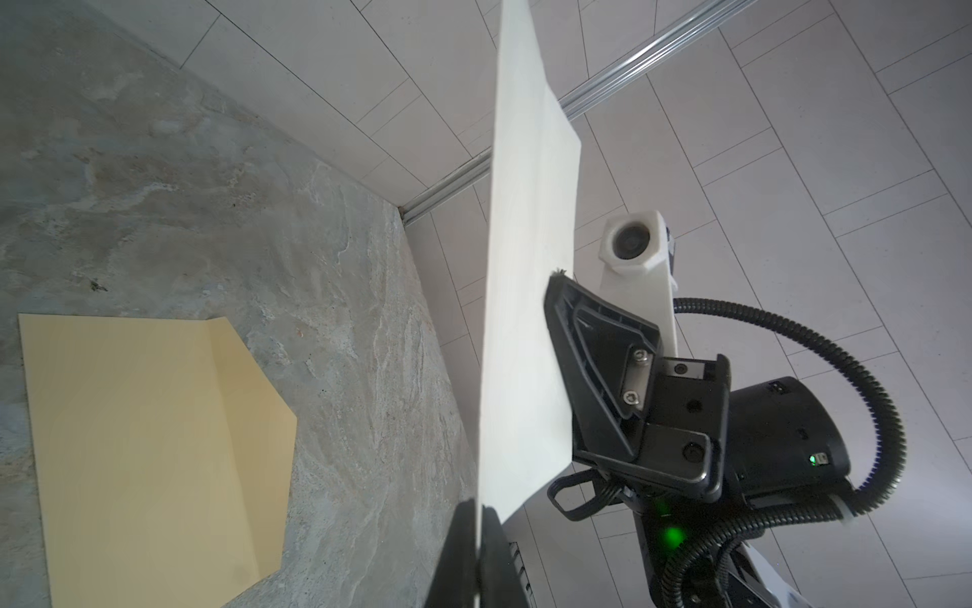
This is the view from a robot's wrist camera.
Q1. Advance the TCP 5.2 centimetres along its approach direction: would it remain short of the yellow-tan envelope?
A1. Yes.

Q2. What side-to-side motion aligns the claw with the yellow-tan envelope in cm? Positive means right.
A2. -23.6

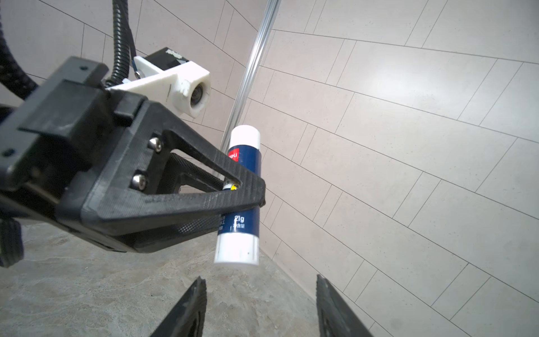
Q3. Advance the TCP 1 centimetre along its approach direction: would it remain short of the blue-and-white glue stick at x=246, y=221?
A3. Yes.

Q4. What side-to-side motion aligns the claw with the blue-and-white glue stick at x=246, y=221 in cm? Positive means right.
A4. -0.6

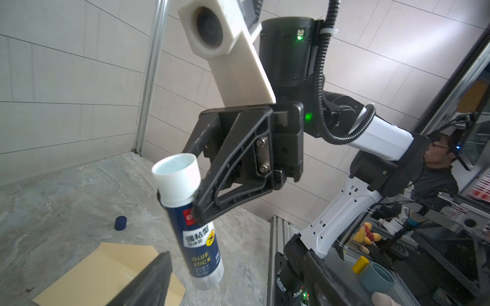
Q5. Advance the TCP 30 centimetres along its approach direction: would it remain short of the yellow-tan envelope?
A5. No.

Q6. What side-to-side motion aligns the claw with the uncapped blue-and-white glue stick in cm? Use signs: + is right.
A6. -2.4

